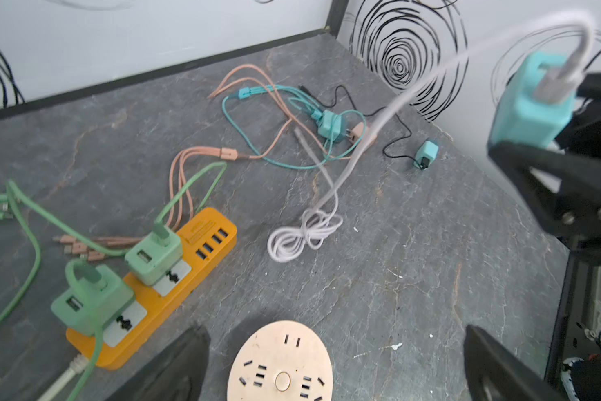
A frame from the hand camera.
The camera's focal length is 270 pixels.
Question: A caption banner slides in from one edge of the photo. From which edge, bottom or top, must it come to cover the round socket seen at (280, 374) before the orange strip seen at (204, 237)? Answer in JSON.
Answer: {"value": "bottom"}

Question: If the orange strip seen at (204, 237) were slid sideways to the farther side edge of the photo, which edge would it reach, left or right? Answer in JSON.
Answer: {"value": "right"}

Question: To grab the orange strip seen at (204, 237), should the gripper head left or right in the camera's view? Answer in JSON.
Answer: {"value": "left"}

